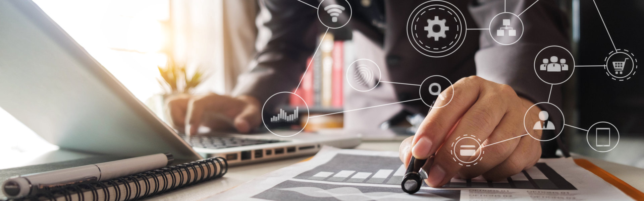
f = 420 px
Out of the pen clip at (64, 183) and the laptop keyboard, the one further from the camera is the laptop keyboard.
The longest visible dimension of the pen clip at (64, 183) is 4 cm.
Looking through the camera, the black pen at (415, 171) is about 32 cm away.
